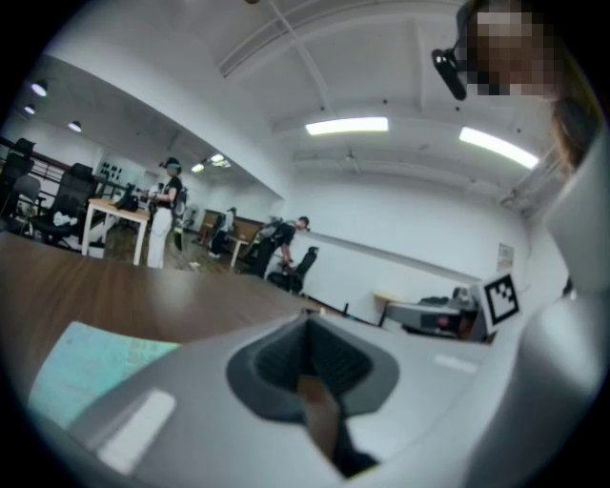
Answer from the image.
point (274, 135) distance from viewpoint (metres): 2.71
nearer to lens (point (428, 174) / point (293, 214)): point (428, 174)
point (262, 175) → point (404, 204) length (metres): 3.05
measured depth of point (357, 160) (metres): 2.58
